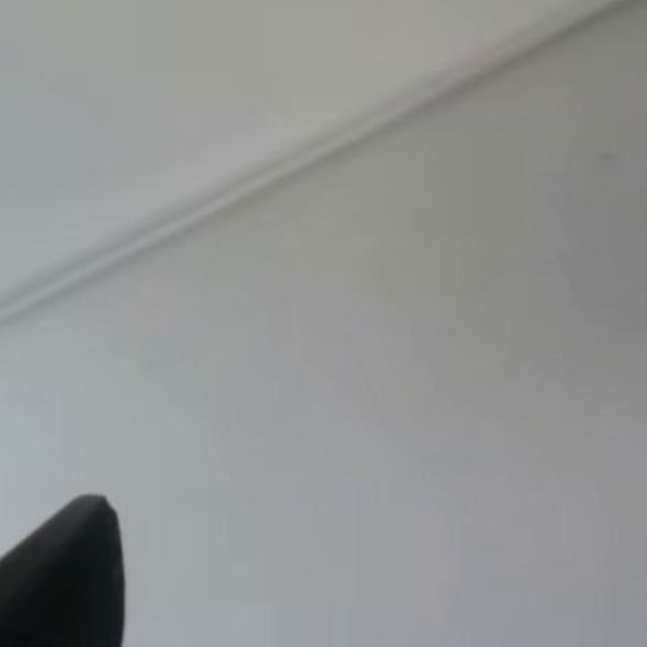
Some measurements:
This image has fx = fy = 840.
Input: left or right of the gripper, the tray near x=89, y=117?
Output: left
Input: For the hand to aim right at the tray near x=89, y=117, up or down according to its camera?
Output: up
Input: From this vantage point, how far off is the tray near x=89, y=117, in centimeters?
Output: roughly 21.1 cm
